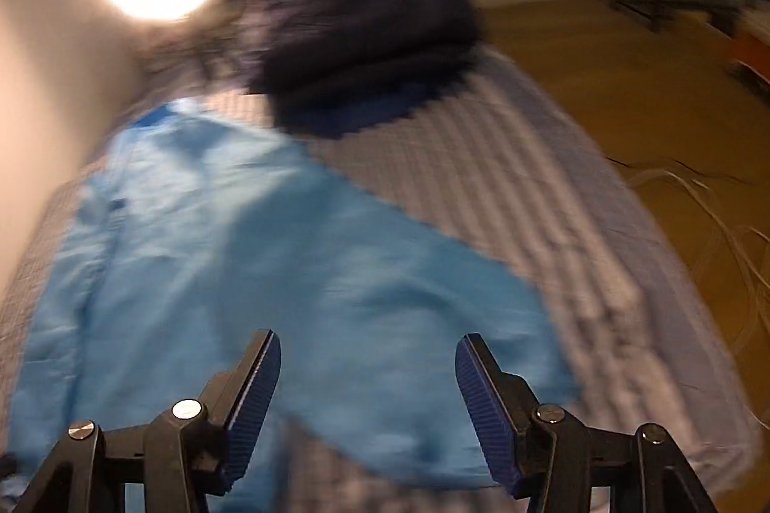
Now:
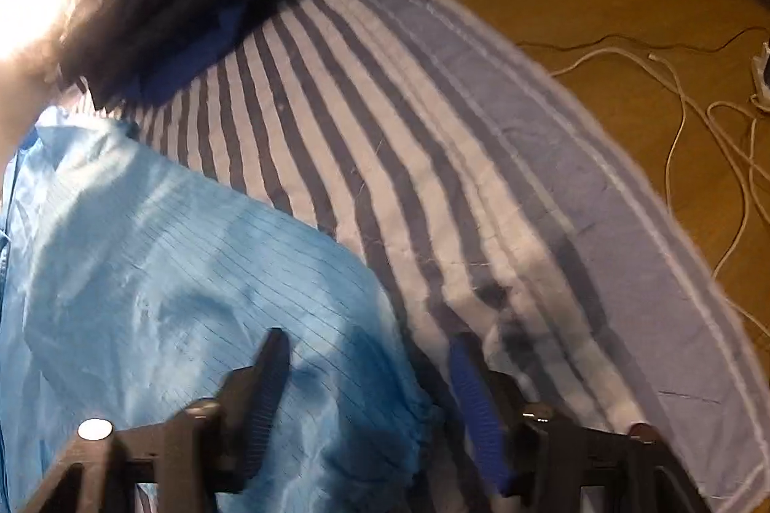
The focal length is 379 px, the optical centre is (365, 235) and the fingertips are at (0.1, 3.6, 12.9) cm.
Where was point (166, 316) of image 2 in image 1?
[368, 304]
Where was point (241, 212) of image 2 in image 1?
[446, 243]
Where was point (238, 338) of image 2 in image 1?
[449, 328]
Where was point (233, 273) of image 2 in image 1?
[446, 282]
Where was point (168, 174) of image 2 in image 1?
[362, 200]
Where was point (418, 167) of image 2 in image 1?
[562, 242]
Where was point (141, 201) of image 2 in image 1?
[332, 213]
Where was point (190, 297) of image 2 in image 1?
[400, 292]
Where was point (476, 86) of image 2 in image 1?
[593, 198]
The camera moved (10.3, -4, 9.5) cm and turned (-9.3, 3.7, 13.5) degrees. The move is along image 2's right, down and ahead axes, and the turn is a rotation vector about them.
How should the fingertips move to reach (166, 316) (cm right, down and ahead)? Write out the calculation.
Match in image 1: (368, 304)
Lens distortion: too large to triangulate
Estimated depth ≈ 17.8 cm
Right of the camera ≈ -10.5 cm
Down from the camera ≈ 4.3 cm
From the fingertips = (right, down, depth) − fingertips = (-10.5, 4.3, 17.8) − (0.1, 3.6, 12.9) = (-10.6, 0.7, 4.9) cm
Between the fingers? no
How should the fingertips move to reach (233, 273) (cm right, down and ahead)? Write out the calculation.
Match in image 1: (446, 282)
Lens distortion: small
With the camera's turn undone = (446, 282) rotated by (9.3, -3.7, -13.5) degrees = (422, 204)
Disparity in x = 422 − 233 = 189 px
Pixels from centre = 422 − 365 = 57 px
Depth = (focal length × move right − pixels from centre × move ahead) / disparity = (379 × 10.3 − 57 × 9.5) / 189 = (3903.7 − 541.5) / 189 = 3362.2 / 189 = 17.8 cm
Right of the camera ≈ -6.5 cm
Down from the camera ≈ 1.9 cm
From the fingertips = (right, down, depth) − fingertips = (-6.5, 1.9, 17.8) − (0.1, 3.6, 12.9) = (-6.6, -1.7, 4.9) cm
Between the fingers? no
